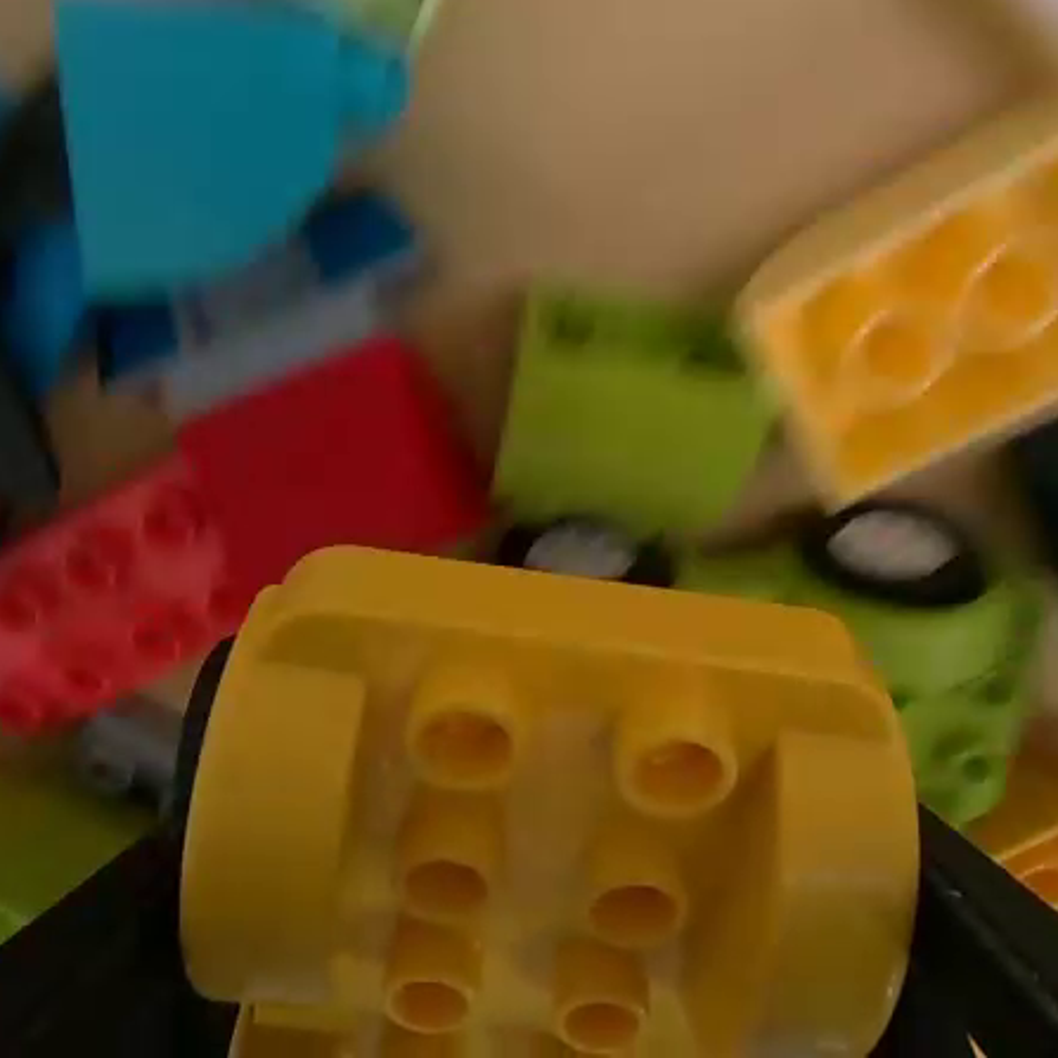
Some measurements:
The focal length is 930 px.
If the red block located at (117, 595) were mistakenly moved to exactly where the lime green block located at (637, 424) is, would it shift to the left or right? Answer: right
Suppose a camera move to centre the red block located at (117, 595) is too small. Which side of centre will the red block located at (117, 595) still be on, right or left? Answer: left
